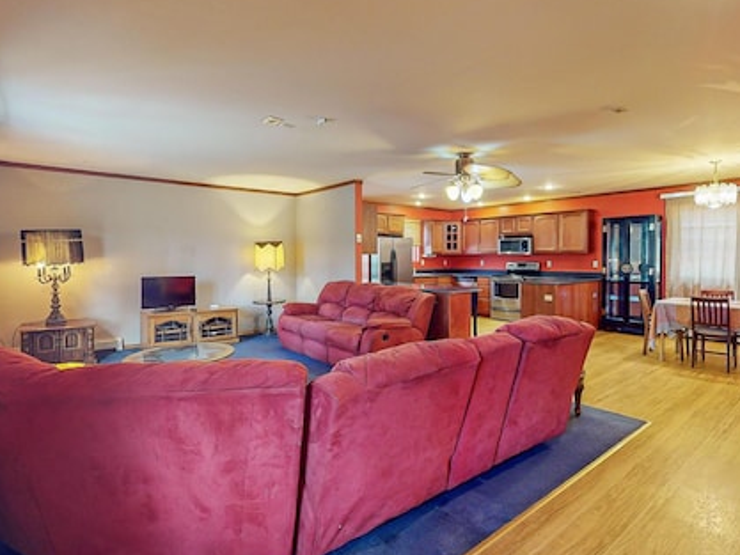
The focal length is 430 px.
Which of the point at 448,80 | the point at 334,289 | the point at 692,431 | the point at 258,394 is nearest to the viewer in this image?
the point at 258,394

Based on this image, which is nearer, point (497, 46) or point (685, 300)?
point (497, 46)

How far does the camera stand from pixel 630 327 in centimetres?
663

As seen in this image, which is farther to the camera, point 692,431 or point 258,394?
point 692,431

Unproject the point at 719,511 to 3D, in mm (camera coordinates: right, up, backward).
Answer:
(1808, -1201, -2118)

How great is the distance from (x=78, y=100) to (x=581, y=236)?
23.0 ft

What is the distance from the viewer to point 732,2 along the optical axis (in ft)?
5.45

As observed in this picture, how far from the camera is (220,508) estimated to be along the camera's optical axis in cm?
167

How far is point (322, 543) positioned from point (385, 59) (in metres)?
2.37

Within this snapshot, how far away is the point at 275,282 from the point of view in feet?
24.1

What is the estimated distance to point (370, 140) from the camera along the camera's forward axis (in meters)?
3.93

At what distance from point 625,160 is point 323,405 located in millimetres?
4565

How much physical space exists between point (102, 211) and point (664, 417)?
6637 millimetres

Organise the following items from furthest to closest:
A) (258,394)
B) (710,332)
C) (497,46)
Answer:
(710,332)
(497,46)
(258,394)

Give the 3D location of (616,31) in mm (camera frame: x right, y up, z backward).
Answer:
(1186, 1183, -1921)

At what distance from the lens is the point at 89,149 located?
446 cm

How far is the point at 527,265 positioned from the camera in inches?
324

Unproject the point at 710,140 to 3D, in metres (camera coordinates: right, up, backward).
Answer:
(3.19, 1.28, -3.73)

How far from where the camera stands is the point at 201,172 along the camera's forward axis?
18.5ft

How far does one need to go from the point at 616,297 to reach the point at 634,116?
14.8ft

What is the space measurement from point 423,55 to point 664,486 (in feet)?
9.04

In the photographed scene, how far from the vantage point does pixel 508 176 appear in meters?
4.09
